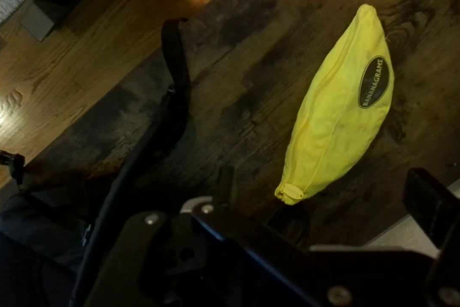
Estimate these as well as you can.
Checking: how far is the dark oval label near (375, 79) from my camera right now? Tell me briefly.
The range from the camera to the dark oval label near (375, 79) is 30.5 cm.
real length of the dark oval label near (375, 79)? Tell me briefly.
The longest measurement of the dark oval label near (375, 79) is around 4.9 cm.
